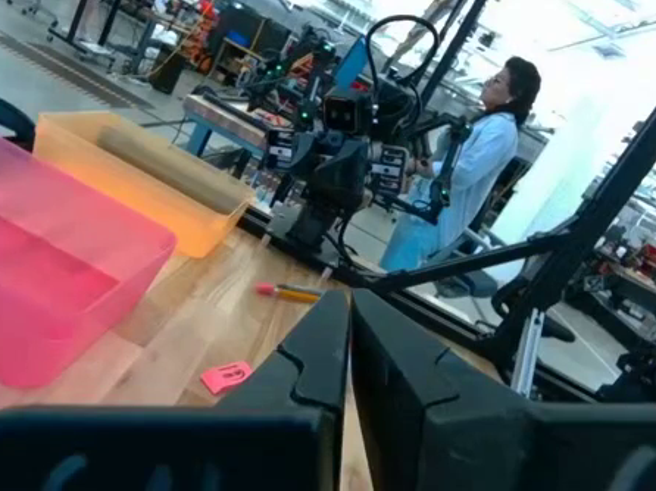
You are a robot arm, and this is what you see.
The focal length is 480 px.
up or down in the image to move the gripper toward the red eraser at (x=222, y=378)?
Down
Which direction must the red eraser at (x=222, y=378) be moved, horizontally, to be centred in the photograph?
Right
